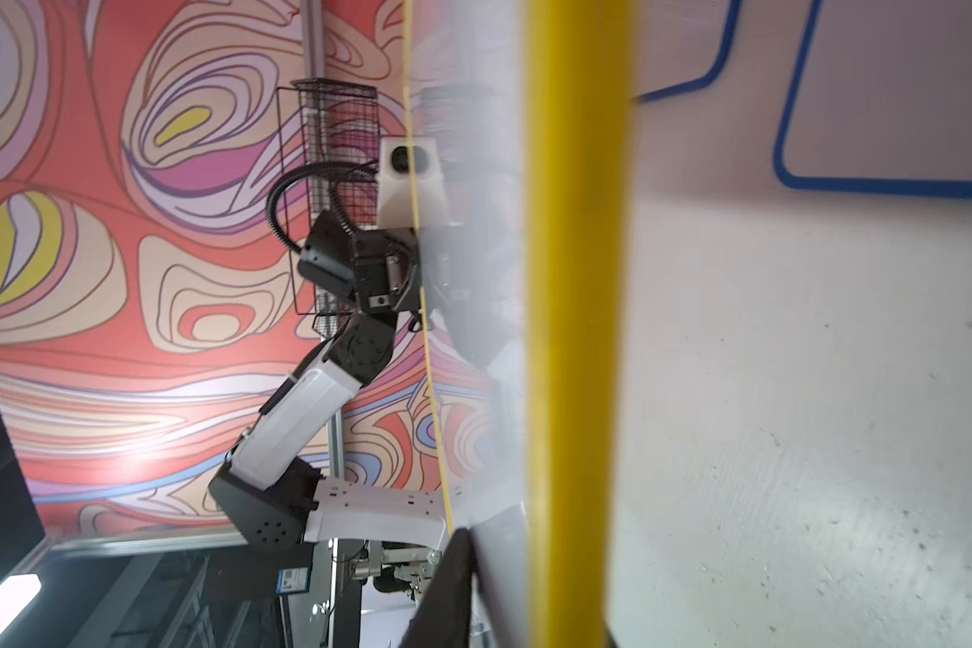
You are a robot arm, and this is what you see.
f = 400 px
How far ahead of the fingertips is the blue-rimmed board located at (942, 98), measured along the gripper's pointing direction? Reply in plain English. 11.6 cm forward.
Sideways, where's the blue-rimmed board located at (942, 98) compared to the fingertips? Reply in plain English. 16.9 cm to the right, more or less.
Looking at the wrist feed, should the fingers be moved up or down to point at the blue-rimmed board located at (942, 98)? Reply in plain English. Should be up.
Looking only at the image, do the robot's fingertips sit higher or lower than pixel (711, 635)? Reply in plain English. In the image, the robot's fingertips appear higher than pixel (711, 635).
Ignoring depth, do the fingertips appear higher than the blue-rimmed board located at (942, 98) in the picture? No.
